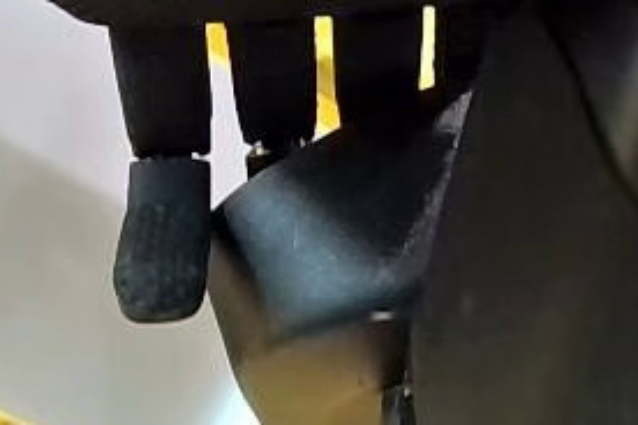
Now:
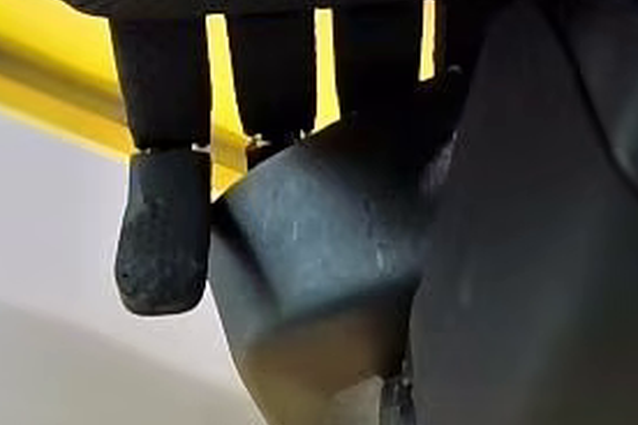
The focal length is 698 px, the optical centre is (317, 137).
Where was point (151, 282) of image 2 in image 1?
moved
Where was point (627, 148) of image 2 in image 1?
on the gripper
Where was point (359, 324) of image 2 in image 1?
moved
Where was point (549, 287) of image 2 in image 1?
on the gripper
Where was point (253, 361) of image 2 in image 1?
on the gripper
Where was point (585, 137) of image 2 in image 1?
on the gripper
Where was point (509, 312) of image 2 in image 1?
on the gripper
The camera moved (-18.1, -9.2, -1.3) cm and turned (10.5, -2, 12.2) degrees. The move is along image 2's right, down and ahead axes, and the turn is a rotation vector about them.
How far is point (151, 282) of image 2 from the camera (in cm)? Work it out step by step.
In image 1: it moved, so can't triangulate
Depth ≈ 12.4 cm
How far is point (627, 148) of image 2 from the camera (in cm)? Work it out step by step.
In image 1: it moves with the camera, so can't triangulate
Depth ≈ 6.1 cm
